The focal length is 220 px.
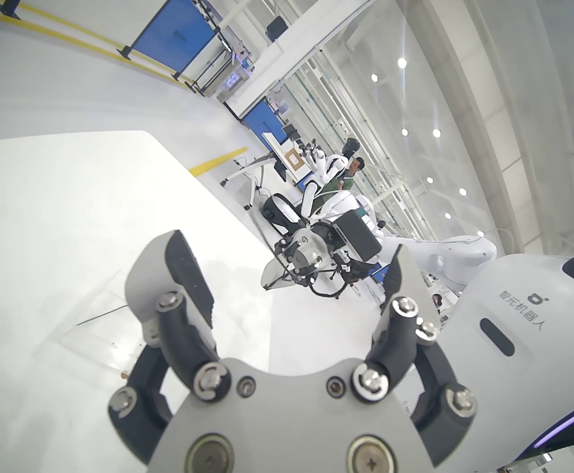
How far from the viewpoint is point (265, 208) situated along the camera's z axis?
2.733 m

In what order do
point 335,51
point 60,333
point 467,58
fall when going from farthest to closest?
point 335,51 > point 467,58 > point 60,333

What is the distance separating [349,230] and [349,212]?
0.022 metres

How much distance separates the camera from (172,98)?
2.800 meters

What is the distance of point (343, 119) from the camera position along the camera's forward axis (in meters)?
5.243

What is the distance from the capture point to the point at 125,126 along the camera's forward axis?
166.0 cm

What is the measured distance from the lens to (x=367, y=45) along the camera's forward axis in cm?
412.9

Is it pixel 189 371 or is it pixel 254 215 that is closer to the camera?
pixel 189 371

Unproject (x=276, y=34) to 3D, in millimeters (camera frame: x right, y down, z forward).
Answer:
(-315, -3881, 3928)

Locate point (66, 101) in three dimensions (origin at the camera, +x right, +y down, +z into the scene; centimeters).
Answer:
(-149.2, -88.9, 127.9)

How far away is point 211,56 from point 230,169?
227.6 cm

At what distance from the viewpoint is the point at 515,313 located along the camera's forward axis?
0.972 feet

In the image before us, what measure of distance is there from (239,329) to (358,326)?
2.966 metres

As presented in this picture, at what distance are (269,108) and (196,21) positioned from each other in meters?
2.282

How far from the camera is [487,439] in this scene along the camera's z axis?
29.1cm

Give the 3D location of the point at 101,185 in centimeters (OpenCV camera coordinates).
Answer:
(-35.5, -9.5, 38.2)

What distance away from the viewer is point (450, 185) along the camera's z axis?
15.898 feet

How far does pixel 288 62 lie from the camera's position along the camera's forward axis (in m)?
3.902

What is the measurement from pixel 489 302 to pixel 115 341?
56.8 cm

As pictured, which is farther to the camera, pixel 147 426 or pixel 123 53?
pixel 123 53

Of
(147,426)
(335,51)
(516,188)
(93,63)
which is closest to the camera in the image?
(147,426)

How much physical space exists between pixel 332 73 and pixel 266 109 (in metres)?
1.741

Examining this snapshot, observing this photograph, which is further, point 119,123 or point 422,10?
point 422,10
